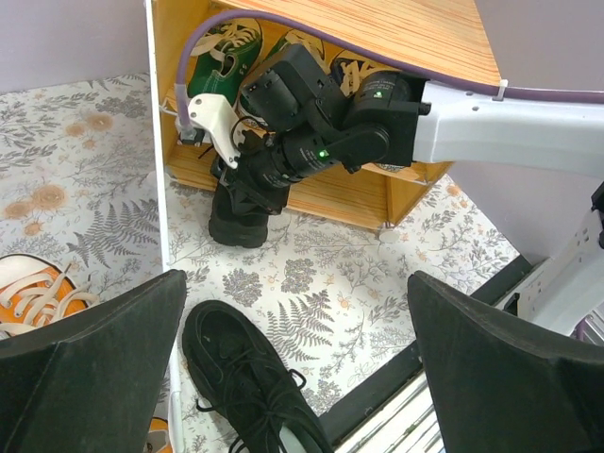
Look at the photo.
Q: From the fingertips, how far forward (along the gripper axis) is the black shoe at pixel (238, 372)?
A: Projected onto the approach axis, the distance from the fingertips to the black shoe at pixel (238, 372) comes to 6.3 cm.
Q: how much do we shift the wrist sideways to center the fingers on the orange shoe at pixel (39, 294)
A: The lateral move that lines the hand up with the orange shoe at pixel (39, 294) is 30.4 cm to the left.
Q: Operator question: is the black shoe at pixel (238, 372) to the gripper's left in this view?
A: yes
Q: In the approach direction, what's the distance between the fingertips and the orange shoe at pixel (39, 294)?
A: The fingertips would draw level with the orange shoe at pixel (39, 294) after a forward move of 13.3 cm.
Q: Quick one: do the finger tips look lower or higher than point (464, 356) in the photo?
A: In the photo, the finger tips appear higher than point (464, 356).
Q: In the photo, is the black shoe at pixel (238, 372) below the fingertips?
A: Yes.
